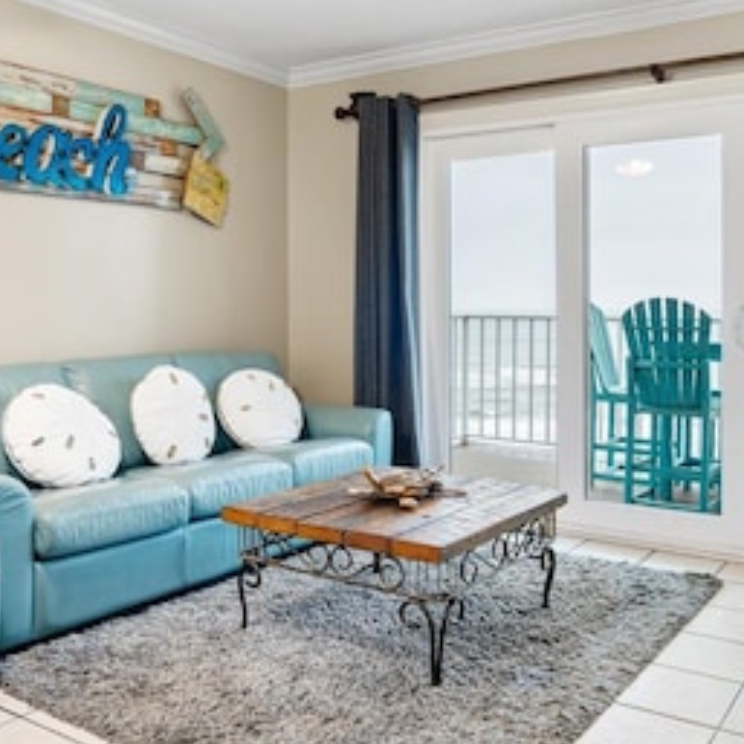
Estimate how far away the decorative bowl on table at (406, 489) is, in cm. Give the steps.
Endpoints: (349, 483), (463, 495)
Physical size ≈ 39.0 cm
Size in the image = √((463 − 349)² + (495 − 483)²) = 115 px
Focal length ≈ 840 px
Distance from the camera = focal length × physical size / size in the image = 840 × 39.0 / 115 = 284.9 cm
